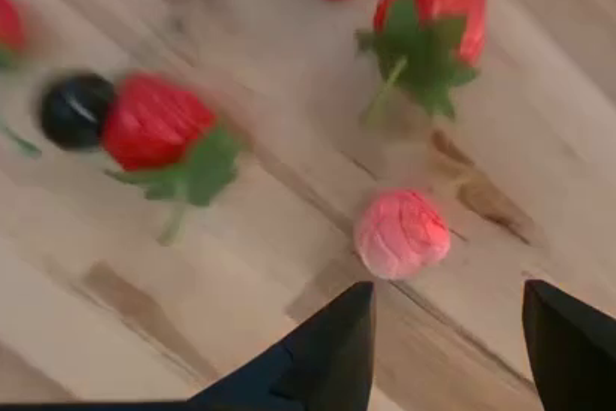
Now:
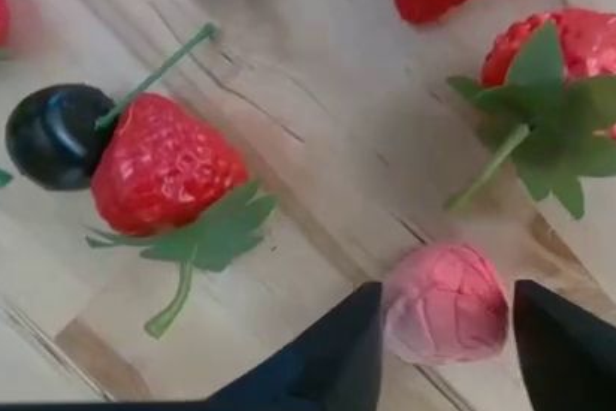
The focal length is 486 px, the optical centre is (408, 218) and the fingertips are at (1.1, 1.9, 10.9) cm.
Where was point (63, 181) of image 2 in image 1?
[82, 139]
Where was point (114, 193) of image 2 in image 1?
[123, 139]
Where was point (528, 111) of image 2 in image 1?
[404, 48]
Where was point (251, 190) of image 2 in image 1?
[222, 132]
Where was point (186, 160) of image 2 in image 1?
[172, 113]
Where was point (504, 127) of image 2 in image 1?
[396, 63]
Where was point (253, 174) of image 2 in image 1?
[222, 122]
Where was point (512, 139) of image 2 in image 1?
[396, 68]
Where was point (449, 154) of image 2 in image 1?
[366, 93]
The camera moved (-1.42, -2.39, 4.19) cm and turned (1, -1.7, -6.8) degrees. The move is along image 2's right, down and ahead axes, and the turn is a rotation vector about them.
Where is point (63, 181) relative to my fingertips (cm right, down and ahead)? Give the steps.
Match in image 1: (82, 139)
Lens distortion: small
Without the rotation = (82, 139) rotated by (-1, 1.7, 6.8) degrees = (114, 113)
Parallax in y = 113 - 181 = -68 px
Pixels from centre = 113 - 218 = -105 px
Depth = (focal length * move down - pixels from centre * move ahead) / parallax = (486 * (-2.39) - (-105) * 4.19) / (-68) = (-1161.54 - (-439.95)) / (-68) = -721.59 / (-68) = 10.6 cm
Right of the camera = (x - centre x) * depth / focal length = (63 - 408) * 10.6 / 486 = -7.5 cm
Down from the camera = (y - centre y) * depth / focal length = (181 - 218) * 10.6 / 486 = -0.8 cm
Offset = (right, down, depth) - fingertips = (-7.5, -0.8, 10.6) - (1.1, 1.9, 10.9) = (-8.6, -2.7, -0.3) cm
Is that point where the fingertips would close? no
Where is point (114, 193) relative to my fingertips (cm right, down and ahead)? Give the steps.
Match in image 1: (123, 139)
Lens distortion: small
Without the rotation = (123, 139) rotated by (-1, 1.7, 6.8) degrees = (153, 117)
Parallax in y = 117 - 193 = -76 px
Pixels from centre = 117 - 218 = -101 px
Depth = (focal length * move down - pixels from centre * move ahead) / parallax = (486 * (-2.39) - (-101) * 4.19) / (-76) = (-1161.54 - (-423.19)) / (-76) = -738.35 / (-76) = 9.7 cm
Right of the camera = (x - centre x) * depth / focal length = (114 - 408) * 9.7 / 486 = -5.9 cm
Down from the camera = (y - centre y) * depth / focal length = (193 - 218) * 9.7 / 486 = -0.5 cm
Offset = (right, down, depth) - fingertips = (-5.9, -0.5, 9.7) - (1.1, 1.9, 10.9) = (-7.0, -2.4, -1.2) cm
Is that point where the fingertips would close? no
